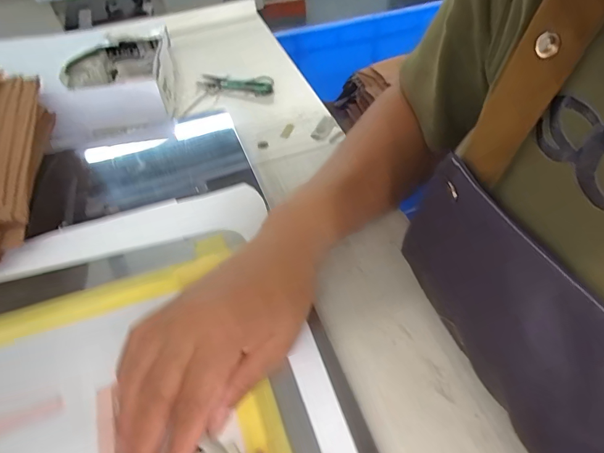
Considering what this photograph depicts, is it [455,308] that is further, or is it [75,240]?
[75,240]

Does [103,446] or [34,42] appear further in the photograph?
[34,42]

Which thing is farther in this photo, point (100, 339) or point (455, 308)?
point (100, 339)

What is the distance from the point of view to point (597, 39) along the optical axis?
16.8 centimetres

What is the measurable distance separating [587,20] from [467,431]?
234 mm

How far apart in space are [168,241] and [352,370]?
7.20 inches

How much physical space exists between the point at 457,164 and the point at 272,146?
0.882 feet

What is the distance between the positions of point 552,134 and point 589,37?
4.1 centimetres

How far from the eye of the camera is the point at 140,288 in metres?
0.321

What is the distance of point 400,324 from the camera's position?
11.94 inches

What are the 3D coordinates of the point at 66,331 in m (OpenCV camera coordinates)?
(-0.168, 0.075, 0.308)

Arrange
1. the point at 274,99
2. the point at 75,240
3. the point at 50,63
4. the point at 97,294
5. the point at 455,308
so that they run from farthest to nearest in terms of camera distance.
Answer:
the point at 50,63
the point at 274,99
the point at 75,240
the point at 97,294
the point at 455,308

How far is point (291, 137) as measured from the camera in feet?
1.519

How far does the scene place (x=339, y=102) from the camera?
0.737 meters

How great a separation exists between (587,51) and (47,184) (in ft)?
1.590

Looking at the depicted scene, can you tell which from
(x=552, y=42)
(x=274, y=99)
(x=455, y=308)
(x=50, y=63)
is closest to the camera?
(x=552, y=42)

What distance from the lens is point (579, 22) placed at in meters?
0.173

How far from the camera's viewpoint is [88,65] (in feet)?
1.698

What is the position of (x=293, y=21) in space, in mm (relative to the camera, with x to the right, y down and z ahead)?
(-44, -1298, 2641)

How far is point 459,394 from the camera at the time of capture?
27.1 cm

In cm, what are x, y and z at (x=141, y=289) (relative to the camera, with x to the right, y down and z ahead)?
(-12.0, 4.7, 32.1)

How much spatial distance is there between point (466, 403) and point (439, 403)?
0.057 ft

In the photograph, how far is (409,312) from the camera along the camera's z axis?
307 millimetres
